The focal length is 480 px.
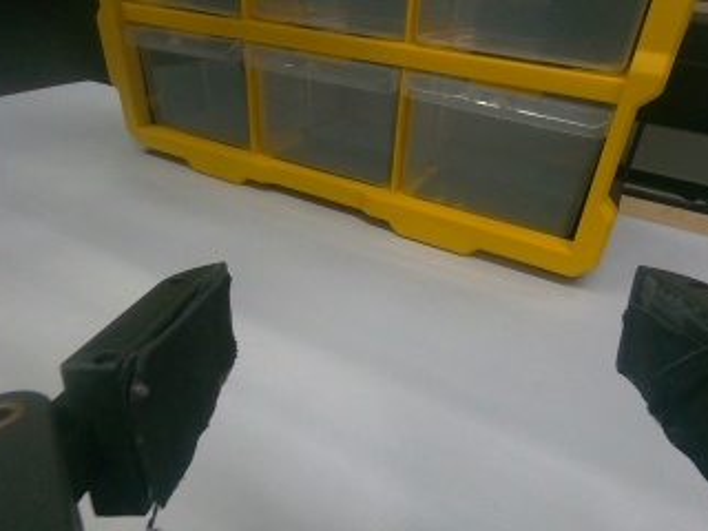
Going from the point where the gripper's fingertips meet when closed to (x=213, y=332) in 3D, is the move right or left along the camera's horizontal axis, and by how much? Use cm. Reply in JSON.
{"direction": "left", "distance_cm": 3.7}

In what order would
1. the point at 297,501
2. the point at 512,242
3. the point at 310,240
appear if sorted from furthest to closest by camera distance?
the point at 310,240 > the point at 512,242 > the point at 297,501

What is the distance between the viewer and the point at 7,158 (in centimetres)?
41.7

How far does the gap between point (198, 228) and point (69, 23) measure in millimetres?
451

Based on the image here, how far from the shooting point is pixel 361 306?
0.870ft

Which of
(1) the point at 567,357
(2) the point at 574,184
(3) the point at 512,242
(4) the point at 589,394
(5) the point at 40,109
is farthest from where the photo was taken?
(5) the point at 40,109

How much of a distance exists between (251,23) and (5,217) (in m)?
0.210

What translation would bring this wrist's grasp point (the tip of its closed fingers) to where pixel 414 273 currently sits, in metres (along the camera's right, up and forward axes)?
(0.023, 0.002, 0.183)

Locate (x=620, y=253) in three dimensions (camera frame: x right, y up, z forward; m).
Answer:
(0.185, 0.008, 0.324)

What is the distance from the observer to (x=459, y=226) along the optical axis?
0.303 metres

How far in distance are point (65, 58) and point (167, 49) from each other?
0.343 metres

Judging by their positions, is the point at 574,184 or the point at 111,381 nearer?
the point at 111,381

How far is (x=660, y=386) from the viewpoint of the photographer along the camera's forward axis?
0.075m

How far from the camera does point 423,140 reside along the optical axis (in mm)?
303

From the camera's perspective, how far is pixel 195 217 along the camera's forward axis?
1.123 feet

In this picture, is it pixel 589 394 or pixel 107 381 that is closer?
pixel 107 381

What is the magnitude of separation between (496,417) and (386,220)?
0.163 meters

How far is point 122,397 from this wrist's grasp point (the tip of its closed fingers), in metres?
0.069

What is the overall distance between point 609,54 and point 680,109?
1670 millimetres

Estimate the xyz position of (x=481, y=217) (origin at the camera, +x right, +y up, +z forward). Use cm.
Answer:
(8.1, 3.0, 30.3)

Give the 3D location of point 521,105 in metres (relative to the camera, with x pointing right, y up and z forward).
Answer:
(0.090, 0.086, 0.254)

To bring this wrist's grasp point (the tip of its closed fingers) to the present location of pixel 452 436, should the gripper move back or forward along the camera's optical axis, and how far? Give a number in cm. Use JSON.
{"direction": "forward", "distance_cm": 8.3}

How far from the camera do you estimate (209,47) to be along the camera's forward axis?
1.131ft

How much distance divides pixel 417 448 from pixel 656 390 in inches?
5.07

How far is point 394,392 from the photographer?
0.704 ft

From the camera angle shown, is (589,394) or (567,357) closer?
(589,394)

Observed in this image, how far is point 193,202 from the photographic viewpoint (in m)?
0.362
